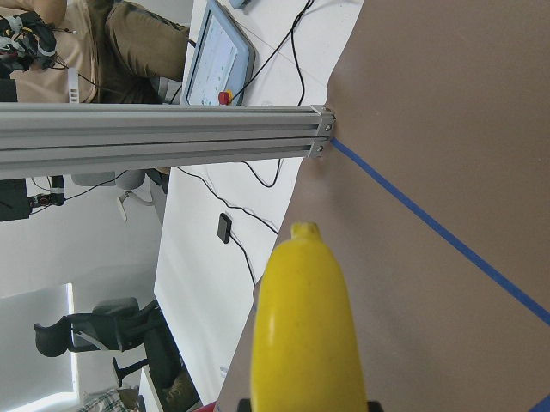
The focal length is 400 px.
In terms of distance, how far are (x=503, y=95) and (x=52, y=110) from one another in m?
0.403

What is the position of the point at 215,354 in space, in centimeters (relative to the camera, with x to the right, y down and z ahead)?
(-18.9, 47.2, 124.8)

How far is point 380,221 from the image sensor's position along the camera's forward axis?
0.496m

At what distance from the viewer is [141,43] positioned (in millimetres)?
1234

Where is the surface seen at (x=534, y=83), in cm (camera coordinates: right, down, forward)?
(22.2, -10.3, 33.7)

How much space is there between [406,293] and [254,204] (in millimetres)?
519

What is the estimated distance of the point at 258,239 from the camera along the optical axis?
0.950 metres

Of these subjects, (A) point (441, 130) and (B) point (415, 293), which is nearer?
(A) point (441, 130)

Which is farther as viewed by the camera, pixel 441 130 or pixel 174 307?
pixel 174 307

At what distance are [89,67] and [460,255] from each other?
1.333 metres

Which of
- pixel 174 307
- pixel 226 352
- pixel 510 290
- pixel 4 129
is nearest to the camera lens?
pixel 4 129

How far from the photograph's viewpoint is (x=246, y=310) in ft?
3.428

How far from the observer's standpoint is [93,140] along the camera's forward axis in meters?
0.371

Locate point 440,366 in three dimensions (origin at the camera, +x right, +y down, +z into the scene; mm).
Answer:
(189, 186, 453)

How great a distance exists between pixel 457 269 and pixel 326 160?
22.4 cm

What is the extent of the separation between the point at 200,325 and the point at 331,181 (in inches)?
36.80

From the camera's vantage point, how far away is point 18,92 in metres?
1.324

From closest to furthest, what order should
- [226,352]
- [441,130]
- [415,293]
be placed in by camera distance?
[441,130], [415,293], [226,352]

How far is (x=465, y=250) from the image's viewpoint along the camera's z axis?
0.409 metres

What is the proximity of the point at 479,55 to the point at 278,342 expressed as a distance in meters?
0.358

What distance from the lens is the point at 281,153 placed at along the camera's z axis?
0.519 meters

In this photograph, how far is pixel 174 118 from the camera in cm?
40.3

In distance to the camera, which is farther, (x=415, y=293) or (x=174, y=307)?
(x=174, y=307)
